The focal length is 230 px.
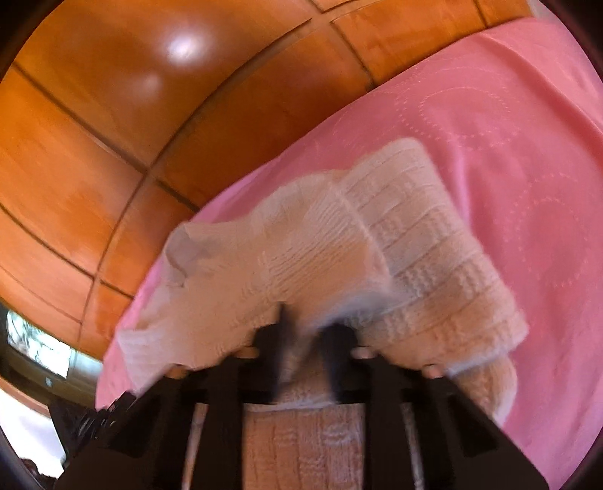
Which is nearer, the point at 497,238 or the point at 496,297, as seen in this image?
the point at 496,297

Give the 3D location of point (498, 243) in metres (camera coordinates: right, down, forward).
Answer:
(0.103, -0.005, 0.091)

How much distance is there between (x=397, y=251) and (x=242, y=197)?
0.26 meters

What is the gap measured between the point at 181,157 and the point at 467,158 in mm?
380

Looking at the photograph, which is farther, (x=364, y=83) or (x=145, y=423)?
(x=364, y=83)

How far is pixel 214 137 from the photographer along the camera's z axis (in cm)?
31.4

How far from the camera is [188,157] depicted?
1.060 ft

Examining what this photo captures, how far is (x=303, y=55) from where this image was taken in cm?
25.0

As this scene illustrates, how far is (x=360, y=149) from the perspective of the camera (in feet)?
0.65

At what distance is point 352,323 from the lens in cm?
10.1

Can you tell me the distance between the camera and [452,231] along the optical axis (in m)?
0.09

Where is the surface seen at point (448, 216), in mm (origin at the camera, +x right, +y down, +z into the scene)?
(70, -18, 94)

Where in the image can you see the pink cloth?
(508, 132)

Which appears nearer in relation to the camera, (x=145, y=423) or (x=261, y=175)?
(x=145, y=423)

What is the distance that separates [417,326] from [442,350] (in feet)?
0.05

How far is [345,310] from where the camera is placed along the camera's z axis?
0.322 feet

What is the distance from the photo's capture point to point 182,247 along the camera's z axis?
8.88 inches

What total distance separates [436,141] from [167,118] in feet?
1.16
